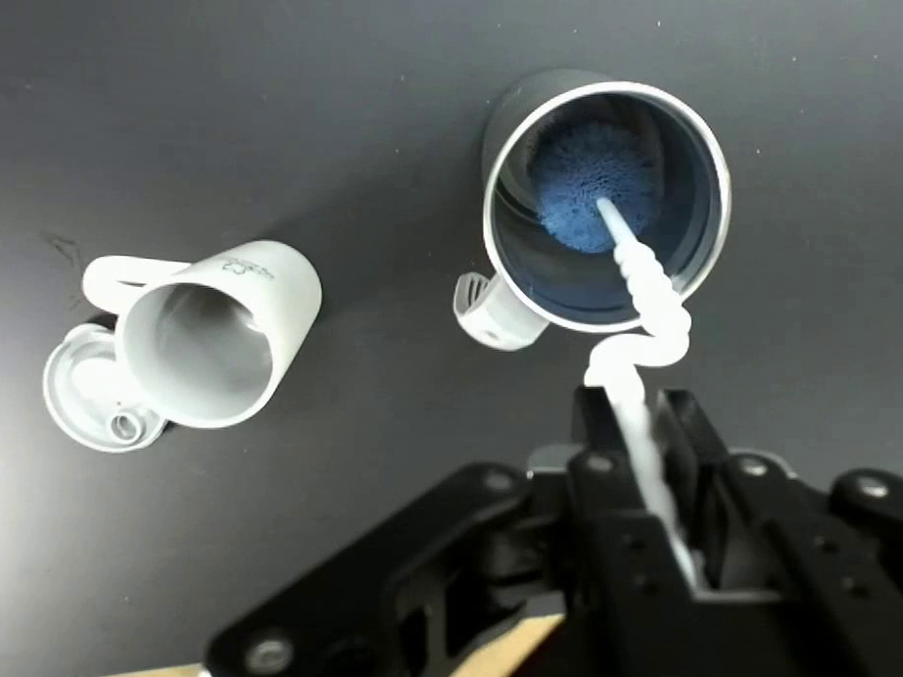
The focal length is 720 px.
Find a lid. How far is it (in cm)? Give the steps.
Pixel: (100, 414)
Opposite edges: (62, 343), (128, 450)
Size in pixels = √((128 − 62)² + (450 − 343)²) = 126 px
Real size ≈ 8.7 cm
Depth = focal length × real size / size in pixels = 720 × 8.7 / 126 = 49.7 cm
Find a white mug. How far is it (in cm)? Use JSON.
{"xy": [213, 314], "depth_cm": 46.9}
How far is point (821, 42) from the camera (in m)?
0.436
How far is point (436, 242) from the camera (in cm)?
48.1
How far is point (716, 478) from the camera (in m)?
0.129
